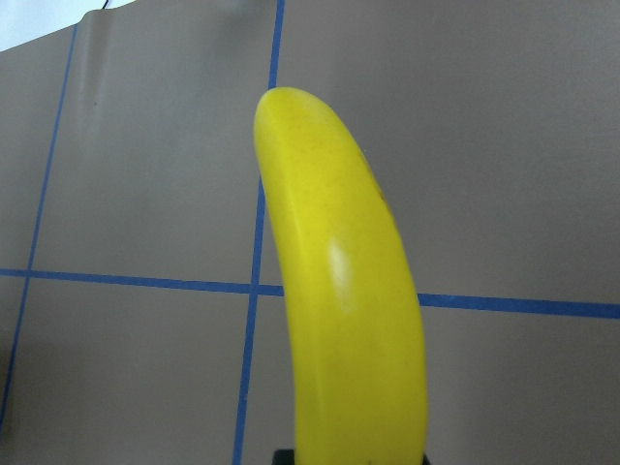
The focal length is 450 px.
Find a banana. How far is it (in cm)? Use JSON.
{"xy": [356, 334], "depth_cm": 10.5}
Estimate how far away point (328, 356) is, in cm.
10.6
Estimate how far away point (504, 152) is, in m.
0.369
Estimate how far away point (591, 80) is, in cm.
34.3
